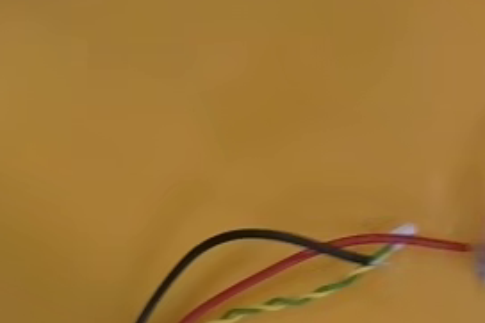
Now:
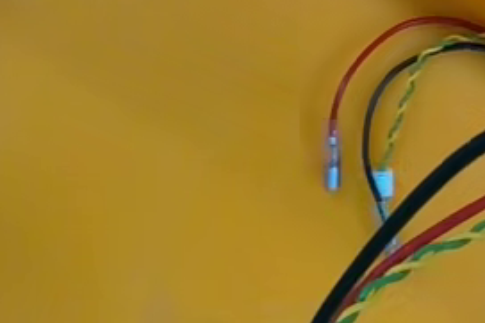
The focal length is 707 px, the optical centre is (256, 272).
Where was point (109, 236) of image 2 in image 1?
[148, 317]
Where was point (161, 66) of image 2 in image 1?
[258, 80]
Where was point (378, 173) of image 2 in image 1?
out of view
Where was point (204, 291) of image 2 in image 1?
out of view
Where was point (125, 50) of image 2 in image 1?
[207, 49]
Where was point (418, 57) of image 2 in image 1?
out of view
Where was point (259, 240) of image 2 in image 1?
out of view
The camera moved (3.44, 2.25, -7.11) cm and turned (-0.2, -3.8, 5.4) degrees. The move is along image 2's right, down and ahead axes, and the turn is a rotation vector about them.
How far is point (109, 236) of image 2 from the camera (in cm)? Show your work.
Match in image 1: (148, 317)
Lens distortion: small
Corrected for the turn = (148, 317) rotated by (0.2, 3.8, -5.4) degrees = (200, 322)
Shift in x = 200 - 109 = 91 px
Pixels from centre = 200 - 256 = -56 px
Depth = (focal length * move right - pixels from centre * move ahead) / shift = (707 * 3.44 - (-56) * (-7.11)) / 91 = (2432.08 - 398.16) / 91 = 2033.92 / 91 = 22.4 cm
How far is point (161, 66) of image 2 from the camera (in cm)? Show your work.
Match in image 1: (258, 80)
Lens distortion: small
Corrected for the turn = (258, 80) rotated by (0.2, 3.8, -5.4) degrees = (287, 76)
Shift in x = 287 - 161 = 126 px
Pixels from centre = 287 - 256 = 31 px
Depth = (focal length * move right - pixels from centre * move ahead) / shift = (707 * 3.44 - 31 * (-7.11)) / 126 = (2432.08 - (-220.41)) / 126 = 2652.49 / 126 = 21.1 cm
